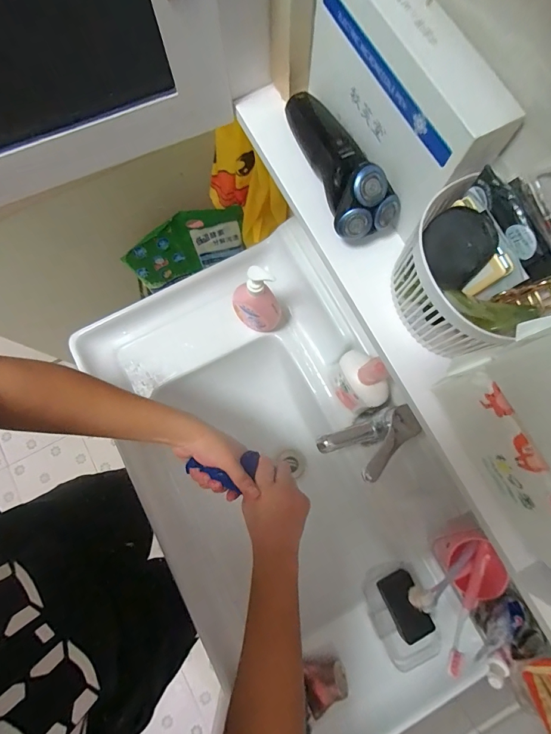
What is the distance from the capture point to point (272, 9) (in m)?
0.299

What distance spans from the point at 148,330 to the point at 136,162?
0.370 meters

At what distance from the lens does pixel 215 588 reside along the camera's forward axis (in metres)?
0.697

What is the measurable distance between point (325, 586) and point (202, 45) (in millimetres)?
793

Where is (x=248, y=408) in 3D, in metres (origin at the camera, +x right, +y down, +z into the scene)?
(-0.060, 0.092, 0.796)

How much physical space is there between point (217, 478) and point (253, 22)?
48.1 centimetres

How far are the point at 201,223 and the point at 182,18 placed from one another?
44.3cm

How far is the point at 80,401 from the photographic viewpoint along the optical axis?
410 mm

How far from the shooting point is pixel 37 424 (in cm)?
40.0

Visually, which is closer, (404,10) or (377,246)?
(404,10)

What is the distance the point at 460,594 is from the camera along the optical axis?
1.588 ft

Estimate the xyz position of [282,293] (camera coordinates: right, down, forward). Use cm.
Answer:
(1.4, -14.6, 70.6)

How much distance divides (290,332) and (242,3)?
0.465 meters

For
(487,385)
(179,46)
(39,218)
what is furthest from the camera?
(39,218)

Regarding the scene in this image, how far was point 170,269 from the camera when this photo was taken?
784 mm

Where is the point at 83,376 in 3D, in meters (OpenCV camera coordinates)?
(-0.228, 0.011, 0.426)

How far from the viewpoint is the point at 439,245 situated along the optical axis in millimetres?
268

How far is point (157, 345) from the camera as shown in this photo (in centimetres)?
68.2

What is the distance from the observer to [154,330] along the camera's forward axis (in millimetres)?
678

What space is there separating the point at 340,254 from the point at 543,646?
55.3 centimetres

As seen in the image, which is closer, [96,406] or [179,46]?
[179,46]

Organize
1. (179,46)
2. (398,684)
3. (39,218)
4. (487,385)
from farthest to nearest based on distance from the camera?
(39,218) → (398,684) → (179,46) → (487,385)

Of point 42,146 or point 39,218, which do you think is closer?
point 42,146
